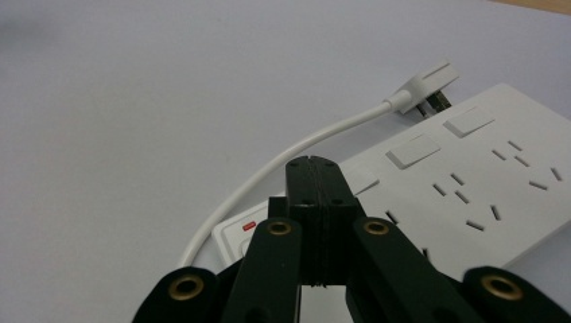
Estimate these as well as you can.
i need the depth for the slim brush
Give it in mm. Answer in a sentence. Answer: This photo doesn't show any slim brush.
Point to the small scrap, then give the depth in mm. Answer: I don't see any small scrap in this image.
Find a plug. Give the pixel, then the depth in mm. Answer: (427, 92), 192 millimeters
